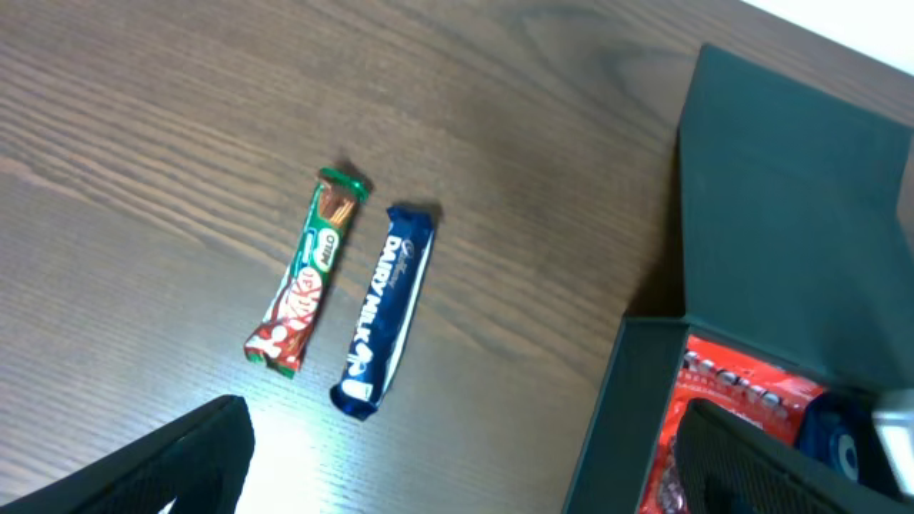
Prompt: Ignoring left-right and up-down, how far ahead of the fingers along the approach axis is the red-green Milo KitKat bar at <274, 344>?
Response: approx. 17 cm

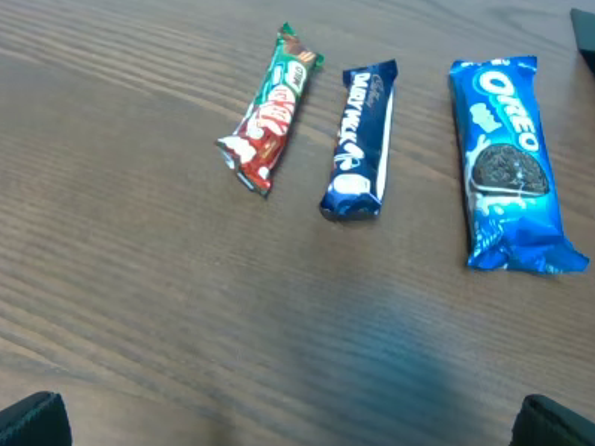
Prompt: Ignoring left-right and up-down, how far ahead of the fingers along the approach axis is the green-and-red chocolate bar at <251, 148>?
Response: approx. 19 cm

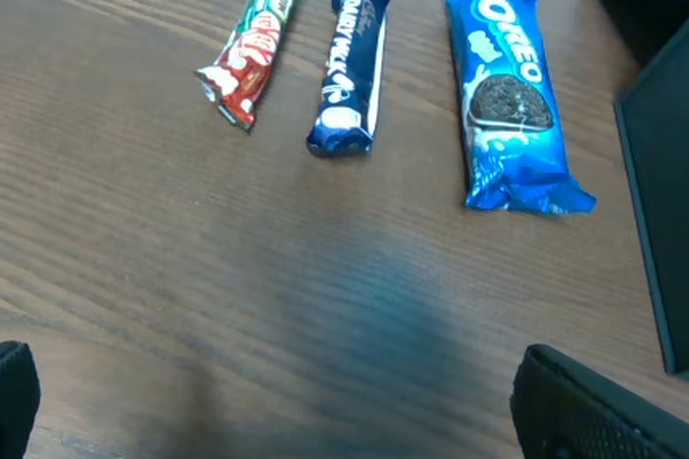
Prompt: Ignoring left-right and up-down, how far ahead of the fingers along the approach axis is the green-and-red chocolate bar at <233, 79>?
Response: approx. 19 cm

